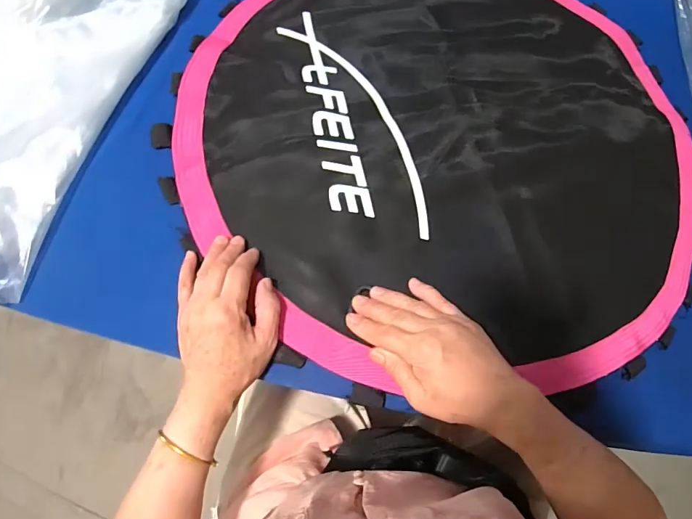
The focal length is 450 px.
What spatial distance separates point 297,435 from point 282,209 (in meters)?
0.281

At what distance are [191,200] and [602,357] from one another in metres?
0.484

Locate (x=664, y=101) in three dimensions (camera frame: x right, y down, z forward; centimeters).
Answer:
(49.6, -26.6, 54.3)

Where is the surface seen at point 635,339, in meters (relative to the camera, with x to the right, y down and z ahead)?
(0.336, 0.083, 0.435)

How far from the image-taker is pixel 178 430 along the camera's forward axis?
37.3cm

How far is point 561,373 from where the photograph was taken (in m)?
0.417

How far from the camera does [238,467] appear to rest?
20.89 inches

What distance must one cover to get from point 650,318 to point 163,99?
0.659 m

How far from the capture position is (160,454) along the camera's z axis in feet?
1.187

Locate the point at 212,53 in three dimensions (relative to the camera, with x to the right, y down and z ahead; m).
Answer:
(-0.175, -0.279, 0.535)

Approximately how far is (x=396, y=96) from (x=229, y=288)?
31.0cm

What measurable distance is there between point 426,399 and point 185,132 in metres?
0.402

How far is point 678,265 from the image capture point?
473mm

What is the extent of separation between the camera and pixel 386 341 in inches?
15.87

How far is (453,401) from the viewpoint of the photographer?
1.161 ft

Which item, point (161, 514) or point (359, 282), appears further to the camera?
point (359, 282)

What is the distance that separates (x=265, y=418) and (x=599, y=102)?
622 mm

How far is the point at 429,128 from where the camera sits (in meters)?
0.508

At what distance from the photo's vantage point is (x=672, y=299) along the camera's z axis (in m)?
0.458

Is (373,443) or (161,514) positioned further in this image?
(373,443)
